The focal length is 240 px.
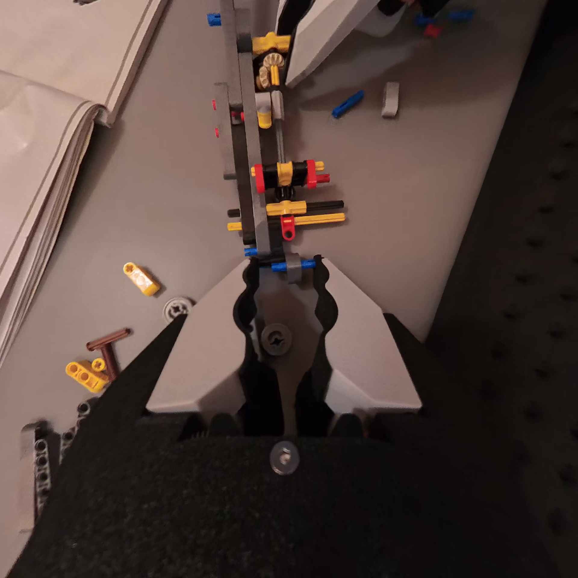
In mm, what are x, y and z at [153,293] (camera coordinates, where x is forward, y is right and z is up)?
(148, -83, -3)

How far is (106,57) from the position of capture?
16.6cm

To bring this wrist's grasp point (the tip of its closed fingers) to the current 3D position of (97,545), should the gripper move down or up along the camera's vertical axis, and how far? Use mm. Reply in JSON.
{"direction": "down", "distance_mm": 56}

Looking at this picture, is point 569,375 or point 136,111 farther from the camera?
point 136,111

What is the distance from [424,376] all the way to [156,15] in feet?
0.91

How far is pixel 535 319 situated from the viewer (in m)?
0.13

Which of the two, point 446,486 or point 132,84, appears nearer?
point 446,486

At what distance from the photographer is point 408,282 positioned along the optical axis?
0.496ft

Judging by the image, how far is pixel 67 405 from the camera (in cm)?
14.4

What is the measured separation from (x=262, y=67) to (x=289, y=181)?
0.236 ft

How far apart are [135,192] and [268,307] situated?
0.382ft

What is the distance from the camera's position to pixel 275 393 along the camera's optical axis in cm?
14.3

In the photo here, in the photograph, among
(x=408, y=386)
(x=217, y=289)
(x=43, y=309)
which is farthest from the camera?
(x=43, y=309)

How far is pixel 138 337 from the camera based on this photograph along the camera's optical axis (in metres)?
0.15

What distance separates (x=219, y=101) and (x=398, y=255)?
0.14 metres

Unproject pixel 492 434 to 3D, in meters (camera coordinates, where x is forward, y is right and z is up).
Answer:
(0.121, 0.102, -0.072)

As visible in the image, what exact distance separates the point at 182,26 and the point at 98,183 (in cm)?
13.0

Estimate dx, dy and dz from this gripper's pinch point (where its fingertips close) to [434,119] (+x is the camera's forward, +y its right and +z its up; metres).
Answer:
(0.012, 0.098, 0.101)

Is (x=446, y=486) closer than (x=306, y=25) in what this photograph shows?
Yes

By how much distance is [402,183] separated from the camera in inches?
6.26

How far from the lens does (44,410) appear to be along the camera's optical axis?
144 millimetres

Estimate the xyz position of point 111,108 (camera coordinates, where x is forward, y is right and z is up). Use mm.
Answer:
(162, -119, 120)

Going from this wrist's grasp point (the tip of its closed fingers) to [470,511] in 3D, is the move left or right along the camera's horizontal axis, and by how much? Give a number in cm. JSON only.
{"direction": "right", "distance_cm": 3.2}

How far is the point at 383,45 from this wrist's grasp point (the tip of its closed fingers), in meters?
0.17

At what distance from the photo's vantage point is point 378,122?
16.4 cm

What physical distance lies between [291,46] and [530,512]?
10.57 inches

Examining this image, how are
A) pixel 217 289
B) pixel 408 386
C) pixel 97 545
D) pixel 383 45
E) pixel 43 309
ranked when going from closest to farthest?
pixel 97 545
pixel 408 386
pixel 217 289
pixel 43 309
pixel 383 45
